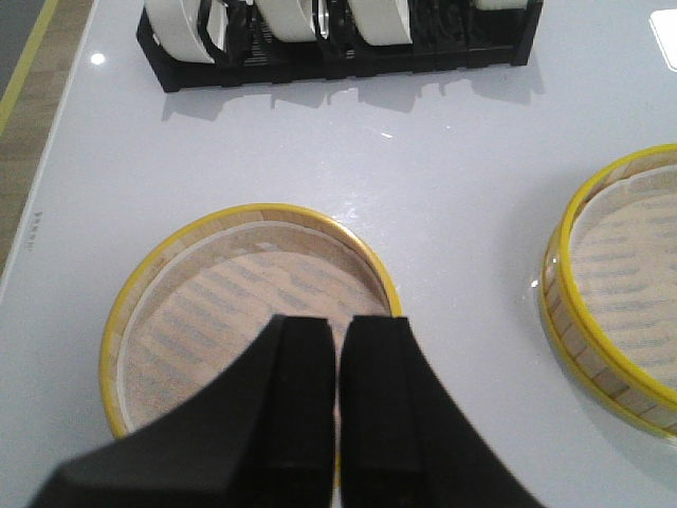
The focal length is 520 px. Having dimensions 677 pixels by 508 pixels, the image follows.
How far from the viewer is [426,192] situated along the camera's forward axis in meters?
0.491

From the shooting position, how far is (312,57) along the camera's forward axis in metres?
0.561

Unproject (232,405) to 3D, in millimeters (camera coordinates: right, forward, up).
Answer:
(-16, 77, -26)

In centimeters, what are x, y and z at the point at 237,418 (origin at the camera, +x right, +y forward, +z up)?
(-1.4, 7.4, -2.7)

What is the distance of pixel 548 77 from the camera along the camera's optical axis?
0.544 meters

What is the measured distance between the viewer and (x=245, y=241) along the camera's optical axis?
44.8 centimetres

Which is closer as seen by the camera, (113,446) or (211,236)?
(113,446)

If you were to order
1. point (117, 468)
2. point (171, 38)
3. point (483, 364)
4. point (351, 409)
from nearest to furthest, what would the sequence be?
point (117, 468), point (351, 409), point (483, 364), point (171, 38)

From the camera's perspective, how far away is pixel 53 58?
6.266 ft

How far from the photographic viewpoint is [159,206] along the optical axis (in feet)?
1.683

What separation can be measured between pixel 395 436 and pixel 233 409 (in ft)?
0.078

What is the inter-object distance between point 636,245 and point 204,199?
381mm

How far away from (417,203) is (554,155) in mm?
140

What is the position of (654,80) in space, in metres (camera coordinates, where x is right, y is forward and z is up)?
(0.317, 0.526, 0.150)

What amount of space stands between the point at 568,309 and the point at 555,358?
0.059 m

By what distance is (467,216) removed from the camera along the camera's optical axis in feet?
1.550

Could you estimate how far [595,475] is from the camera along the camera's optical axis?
1.182 feet

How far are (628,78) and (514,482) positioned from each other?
1.864 feet

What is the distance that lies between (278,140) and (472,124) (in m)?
0.198

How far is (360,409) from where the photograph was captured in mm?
82

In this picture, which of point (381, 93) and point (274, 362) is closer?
point (274, 362)

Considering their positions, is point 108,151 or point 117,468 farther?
point 108,151

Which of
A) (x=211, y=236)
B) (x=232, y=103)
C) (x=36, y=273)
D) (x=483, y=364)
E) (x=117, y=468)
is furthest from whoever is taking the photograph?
(x=232, y=103)
